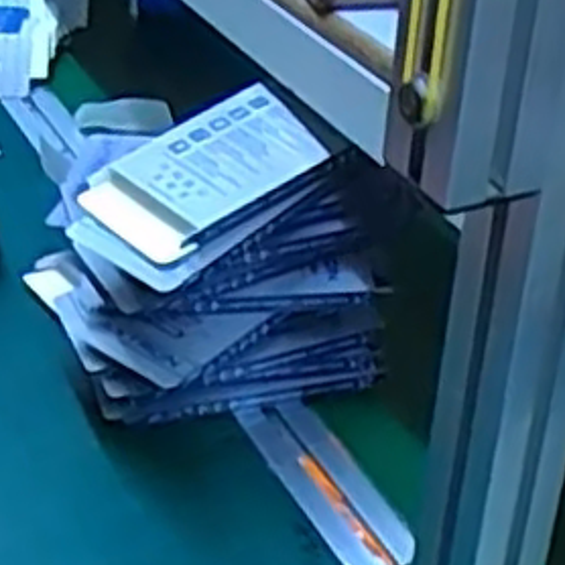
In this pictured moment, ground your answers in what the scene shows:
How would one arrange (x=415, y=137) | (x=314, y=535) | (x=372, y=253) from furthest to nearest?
(x=372, y=253)
(x=314, y=535)
(x=415, y=137)

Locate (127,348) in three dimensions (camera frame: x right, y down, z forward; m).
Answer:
(-0.078, 0.033, 0.635)

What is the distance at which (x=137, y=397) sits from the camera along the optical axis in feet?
2.130

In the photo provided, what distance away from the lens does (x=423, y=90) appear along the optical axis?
37.5cm

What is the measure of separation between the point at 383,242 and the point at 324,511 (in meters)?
0.145

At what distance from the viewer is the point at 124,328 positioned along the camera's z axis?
64.1cm

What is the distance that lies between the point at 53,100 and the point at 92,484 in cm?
45.3

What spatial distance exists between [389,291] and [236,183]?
0.114m

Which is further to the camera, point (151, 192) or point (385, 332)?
point (385, 332)

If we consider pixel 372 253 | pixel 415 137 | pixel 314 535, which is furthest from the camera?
pixel 372 253

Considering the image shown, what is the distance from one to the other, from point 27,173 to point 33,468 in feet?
1.057

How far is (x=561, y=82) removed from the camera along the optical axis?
388mm

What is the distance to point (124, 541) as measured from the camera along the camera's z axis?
1.990ft

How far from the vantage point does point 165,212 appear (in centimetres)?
60.3

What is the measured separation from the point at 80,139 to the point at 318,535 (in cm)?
46.0

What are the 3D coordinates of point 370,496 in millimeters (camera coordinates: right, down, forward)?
(47, 111, 647)

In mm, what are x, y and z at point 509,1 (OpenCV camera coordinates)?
(69, -86, 359)

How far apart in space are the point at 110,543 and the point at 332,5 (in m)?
0.281

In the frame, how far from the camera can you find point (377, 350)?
2.315ft

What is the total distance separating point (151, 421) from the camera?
0.672 metres

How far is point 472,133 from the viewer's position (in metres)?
0.381

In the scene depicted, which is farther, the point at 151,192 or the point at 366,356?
the point at 366,356

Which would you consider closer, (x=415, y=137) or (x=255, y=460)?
(x=415, y=137)
